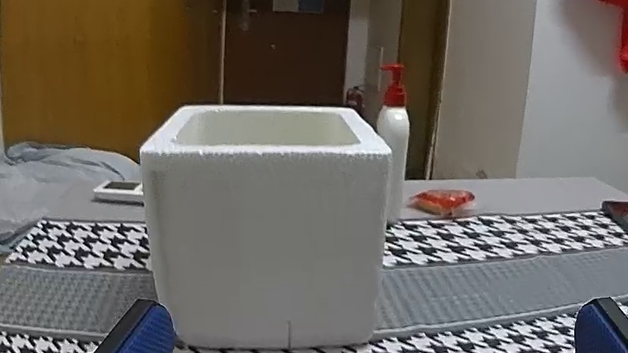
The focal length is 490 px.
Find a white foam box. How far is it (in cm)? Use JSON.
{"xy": [265, 204], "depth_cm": 32.4}
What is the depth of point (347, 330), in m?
0.366
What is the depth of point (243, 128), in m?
0.464
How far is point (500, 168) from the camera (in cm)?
182.7
